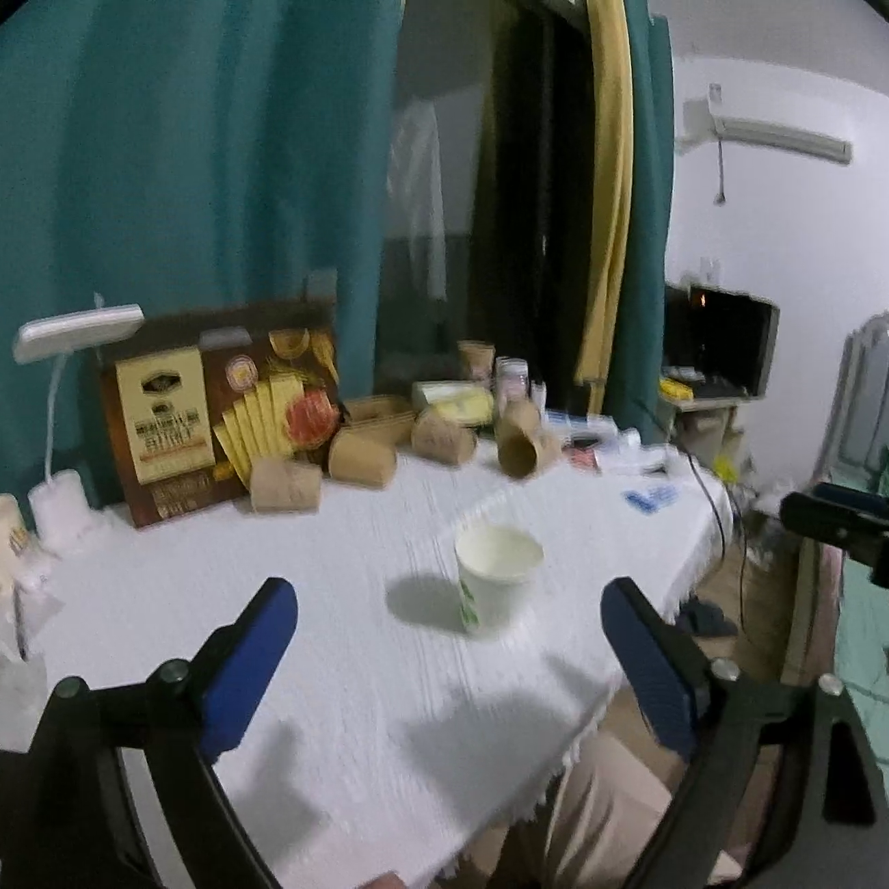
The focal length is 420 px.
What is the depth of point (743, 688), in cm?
6.1
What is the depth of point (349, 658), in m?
0.32
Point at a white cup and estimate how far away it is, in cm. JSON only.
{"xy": [499, 560], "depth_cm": 35.6}
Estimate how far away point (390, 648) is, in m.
0.33
